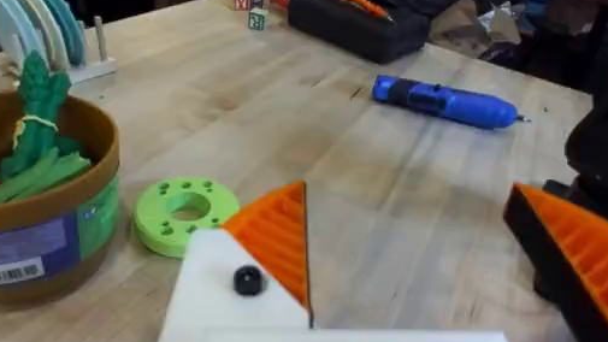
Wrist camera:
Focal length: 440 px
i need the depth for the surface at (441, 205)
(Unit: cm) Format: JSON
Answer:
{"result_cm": 47.1}
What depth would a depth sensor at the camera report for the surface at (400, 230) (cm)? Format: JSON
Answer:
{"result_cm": 42.8}
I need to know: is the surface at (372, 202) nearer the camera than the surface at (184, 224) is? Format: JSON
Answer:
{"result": false}
